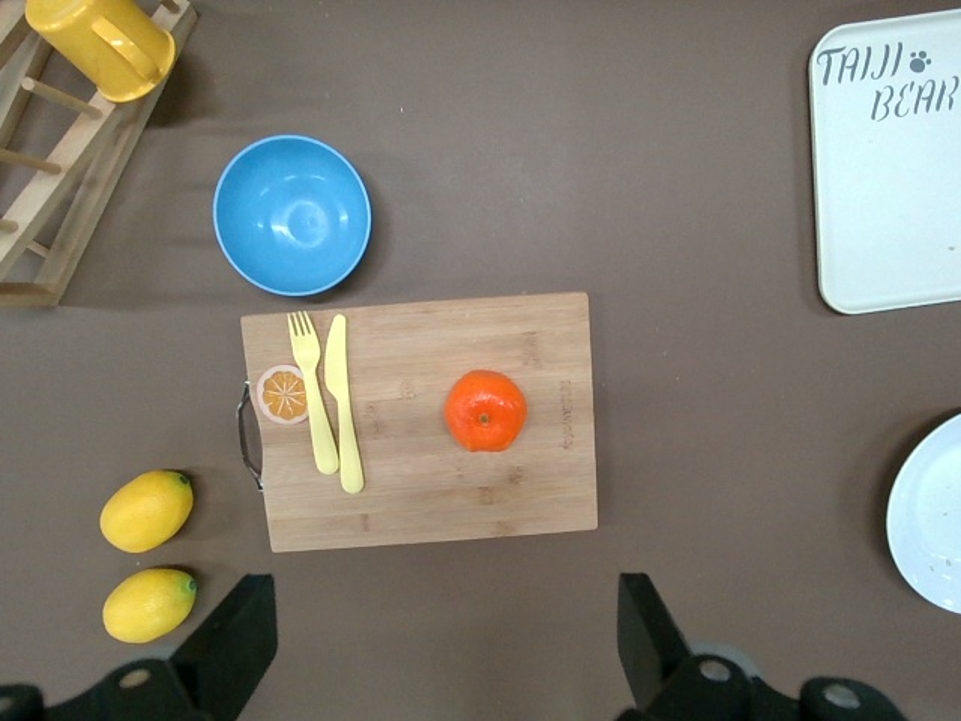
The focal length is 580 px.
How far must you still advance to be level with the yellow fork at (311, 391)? It's 0.385 m.
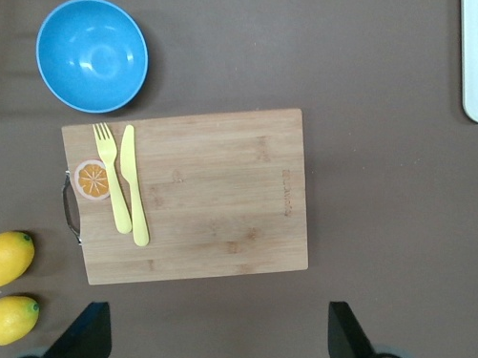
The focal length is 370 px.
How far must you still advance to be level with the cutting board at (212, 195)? It's 0.359 m.
